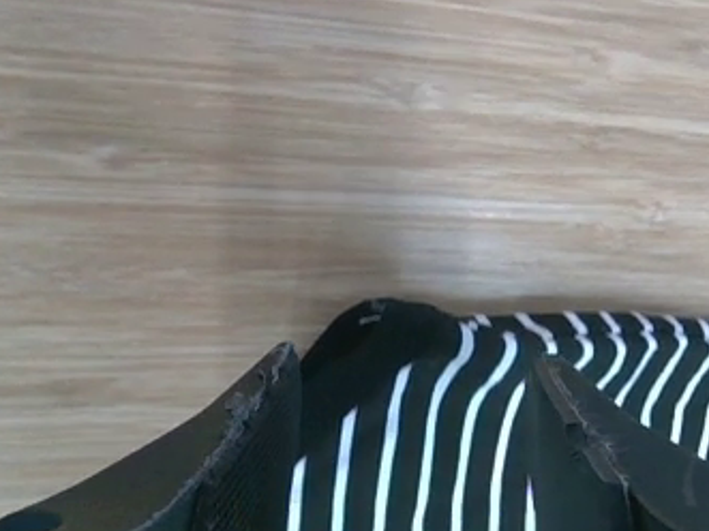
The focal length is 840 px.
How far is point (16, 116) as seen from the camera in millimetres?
159

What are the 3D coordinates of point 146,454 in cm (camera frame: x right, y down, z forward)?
(-2.3, 2.1, 9.5)

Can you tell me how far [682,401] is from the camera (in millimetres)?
198

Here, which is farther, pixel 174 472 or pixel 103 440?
pixel 103 440

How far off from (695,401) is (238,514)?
146 millimetres

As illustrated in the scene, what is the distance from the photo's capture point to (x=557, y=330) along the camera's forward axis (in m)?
0.187

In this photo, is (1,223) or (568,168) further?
(568,168)

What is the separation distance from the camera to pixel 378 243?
17.8 cm

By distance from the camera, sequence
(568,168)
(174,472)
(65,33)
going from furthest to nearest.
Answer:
(568,168)
(65,33)
(174,472)

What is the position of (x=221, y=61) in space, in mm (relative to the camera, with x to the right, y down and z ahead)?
(-25, -40, 166)

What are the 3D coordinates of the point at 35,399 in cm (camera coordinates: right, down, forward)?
(-6.1, 2.6, 16.7)

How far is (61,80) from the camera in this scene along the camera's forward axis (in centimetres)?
16.0

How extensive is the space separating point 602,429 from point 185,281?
9.7cm

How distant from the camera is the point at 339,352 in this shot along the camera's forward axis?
175mm

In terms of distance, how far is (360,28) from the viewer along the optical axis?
17.1cm

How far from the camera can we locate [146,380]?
17.1cm

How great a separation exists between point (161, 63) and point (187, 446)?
9.0 cm

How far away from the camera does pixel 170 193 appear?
6.59 inches

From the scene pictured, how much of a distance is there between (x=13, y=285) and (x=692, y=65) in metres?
0.154

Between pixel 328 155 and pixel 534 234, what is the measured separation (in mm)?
50

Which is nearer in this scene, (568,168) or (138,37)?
(138,37)

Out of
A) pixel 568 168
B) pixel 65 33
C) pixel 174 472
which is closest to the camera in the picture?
pixel 174 472

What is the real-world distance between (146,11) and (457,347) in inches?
3.60
